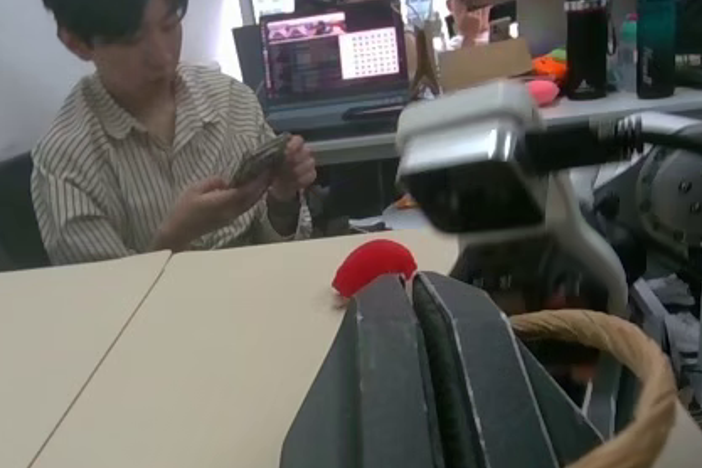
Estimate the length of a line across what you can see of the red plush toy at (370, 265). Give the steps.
Real span ≈ 7.0 cm
Opposite edges: (333, 278), (410, 252)
Apparent span = √((410 − 333)² + (278 − 252)²) = 81 px
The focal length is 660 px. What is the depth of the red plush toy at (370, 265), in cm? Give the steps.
Depth = focal length × real span ÷ apparent span = 660 × 7.0 ÷ 81 = 57.0 cm
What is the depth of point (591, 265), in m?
0.263
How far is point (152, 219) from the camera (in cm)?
104.5
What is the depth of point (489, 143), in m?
0.209
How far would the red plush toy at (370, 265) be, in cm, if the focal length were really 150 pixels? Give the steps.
Depth = focal length × real span ÷ apparent span = 150 × 7.0 ÷ 81 = 13.0 cm
